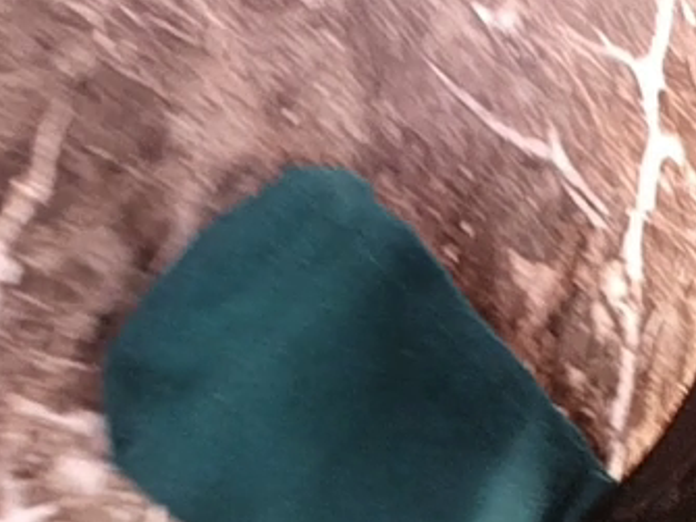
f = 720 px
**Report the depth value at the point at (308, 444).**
0.145 m

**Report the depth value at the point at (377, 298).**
0.157 m

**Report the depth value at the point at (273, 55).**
0.165 m

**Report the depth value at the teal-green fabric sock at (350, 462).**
0.148 m

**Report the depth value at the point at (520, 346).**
0.183 m

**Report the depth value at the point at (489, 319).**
0.179 m

